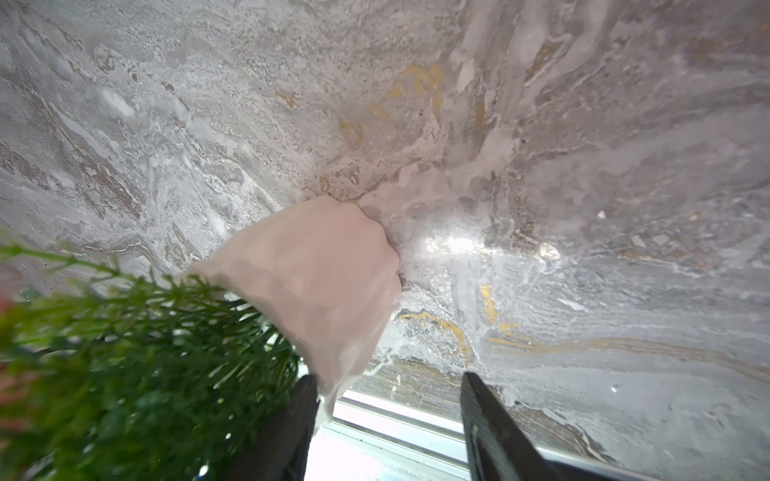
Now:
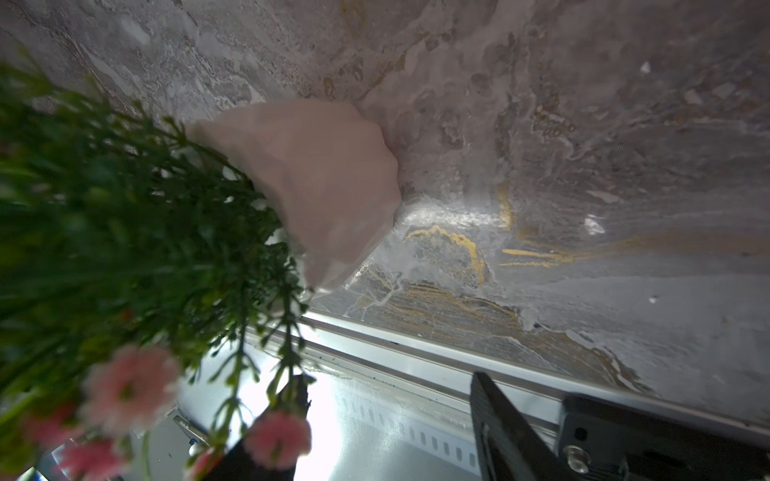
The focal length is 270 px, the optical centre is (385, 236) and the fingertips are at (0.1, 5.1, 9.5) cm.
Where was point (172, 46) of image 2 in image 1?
[159, 123]
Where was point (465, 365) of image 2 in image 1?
[451, 432]
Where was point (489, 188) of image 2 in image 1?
[474, 287]
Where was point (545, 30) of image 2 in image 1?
[522, 174]
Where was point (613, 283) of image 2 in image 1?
[582, 373]
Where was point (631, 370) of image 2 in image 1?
[599, 444]
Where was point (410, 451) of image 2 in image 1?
out of view
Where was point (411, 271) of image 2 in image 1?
[401, 348]
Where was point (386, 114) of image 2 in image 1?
[380, 215]
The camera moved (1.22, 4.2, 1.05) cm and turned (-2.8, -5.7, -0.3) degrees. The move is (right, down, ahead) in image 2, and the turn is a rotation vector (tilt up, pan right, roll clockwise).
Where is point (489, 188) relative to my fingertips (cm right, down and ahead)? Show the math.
In image 1: (474, 287)
Lens distortion: small, but non-square pixels can throw off triangulation
Depth by eye ≈ 13.6 cm
Right of the camera ≈ 5.2 cm
Down from the camera ≈ -2.2 cm
From the fingertips = (right, down, depth) − fingertips = (5.2, -2.2, 13.6) − (0.1, 5.1, 9.5) = (5.1, -7.3, 4.1) cm
Between the fingers? no
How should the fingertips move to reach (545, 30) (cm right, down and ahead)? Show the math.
In image 1: (522, 174)
Lens distortion: small
With the camera's turn undone = (522, 174) rotated by (2.8, 5.7, 0.3) degrees = (560, 157)
Shift in y = 157 − 30 = 127 px
Pixels from centre = 157 − 236 = -79 px
Depth = (focal length × move down − pixels from centre × move ahead) / shift = (270 × 4.2 − (-79) × 1.05) / 127 = (1134 − (-82.95)) / 127 = 1216.95 / 127 = 9.6 cm
Right of the camera ≈ 5.7 cm
Down from the camera ≈ -6.8 cm
From the fingertips = (right, down, depth) − fingertips = (5.7, -6.8, 9.6) − (0.1, 5.1, 9.5) = (5.6, -11.9, 0.1) cm
Between the fingers? no
